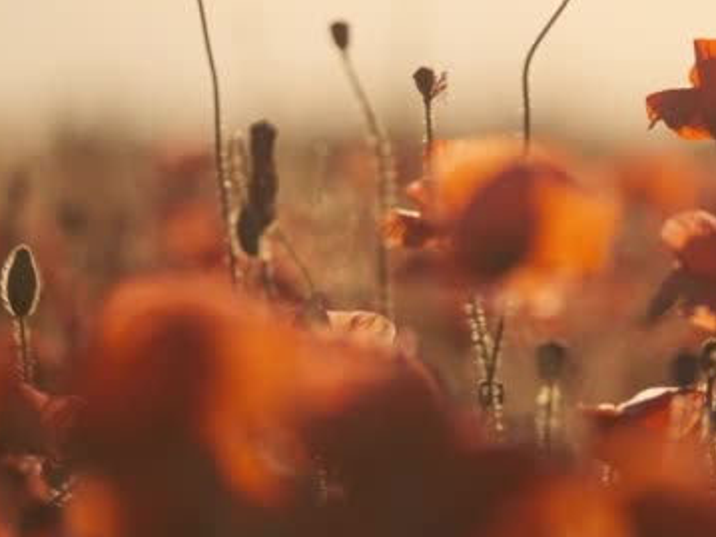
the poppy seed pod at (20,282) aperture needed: 1 centimeter.
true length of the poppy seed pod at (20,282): 2 centimeters.
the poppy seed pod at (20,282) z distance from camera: 91 centimeters.
